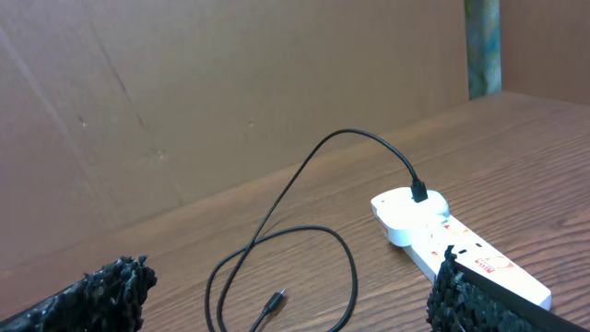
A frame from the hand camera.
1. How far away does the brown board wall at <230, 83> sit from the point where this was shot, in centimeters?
Roughly 57.2cm.
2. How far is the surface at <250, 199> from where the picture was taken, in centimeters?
Depth: 56.7cm.
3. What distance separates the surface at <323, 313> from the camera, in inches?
I'd say 11.8in.
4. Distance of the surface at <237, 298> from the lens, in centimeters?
It's about 35.3cm away.
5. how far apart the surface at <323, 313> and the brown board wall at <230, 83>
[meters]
~0.435m
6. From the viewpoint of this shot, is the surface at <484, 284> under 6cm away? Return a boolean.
False
